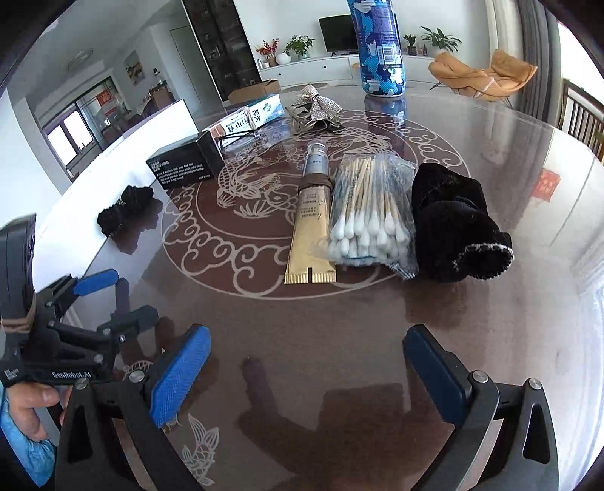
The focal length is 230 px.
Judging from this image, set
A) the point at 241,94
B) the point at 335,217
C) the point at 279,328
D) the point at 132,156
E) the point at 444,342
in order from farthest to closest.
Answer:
the point at 241,94 > the point at 132,156 > the point at 335,217 > the point at 279,328 > the point at 444,342

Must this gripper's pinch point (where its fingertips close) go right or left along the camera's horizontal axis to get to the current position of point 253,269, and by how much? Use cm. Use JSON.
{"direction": "left", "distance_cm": 4.0}

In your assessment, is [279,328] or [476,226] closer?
[476,226]

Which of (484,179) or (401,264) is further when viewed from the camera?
(484,179)

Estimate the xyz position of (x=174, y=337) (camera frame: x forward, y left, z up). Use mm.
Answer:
(146, 98, -58)

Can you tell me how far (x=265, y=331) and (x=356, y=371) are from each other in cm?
5.9

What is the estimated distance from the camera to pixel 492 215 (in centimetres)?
14.6

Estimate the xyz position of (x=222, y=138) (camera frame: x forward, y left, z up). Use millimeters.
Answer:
(294, 124, 179)

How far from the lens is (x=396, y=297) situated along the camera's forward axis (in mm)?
130

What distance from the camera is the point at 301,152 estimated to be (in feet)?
0.845

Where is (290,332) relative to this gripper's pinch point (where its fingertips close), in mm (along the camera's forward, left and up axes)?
(3, 11, -7)

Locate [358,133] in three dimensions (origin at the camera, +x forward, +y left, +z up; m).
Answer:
(0.262, -0.067, 0.162)

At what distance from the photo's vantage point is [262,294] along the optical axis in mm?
152

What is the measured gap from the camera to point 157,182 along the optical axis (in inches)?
13.04

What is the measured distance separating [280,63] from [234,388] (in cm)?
333.7

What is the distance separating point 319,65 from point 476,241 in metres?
3.035

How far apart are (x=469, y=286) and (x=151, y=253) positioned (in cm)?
28.8

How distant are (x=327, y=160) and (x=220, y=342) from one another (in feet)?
0.564

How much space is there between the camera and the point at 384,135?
0.246 meters

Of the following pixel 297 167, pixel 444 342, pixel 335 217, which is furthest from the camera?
pixel 297 167

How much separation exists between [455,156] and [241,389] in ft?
0.949

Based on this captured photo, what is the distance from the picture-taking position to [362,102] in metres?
0.341

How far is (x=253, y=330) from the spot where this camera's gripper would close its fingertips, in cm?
3.6

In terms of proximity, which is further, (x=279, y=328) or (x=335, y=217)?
(x=335, y=217)

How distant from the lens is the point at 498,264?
8.1cm

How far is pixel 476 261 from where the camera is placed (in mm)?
89

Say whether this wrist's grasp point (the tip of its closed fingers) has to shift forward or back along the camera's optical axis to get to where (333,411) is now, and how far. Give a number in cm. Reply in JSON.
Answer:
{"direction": "back", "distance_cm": 2.9}
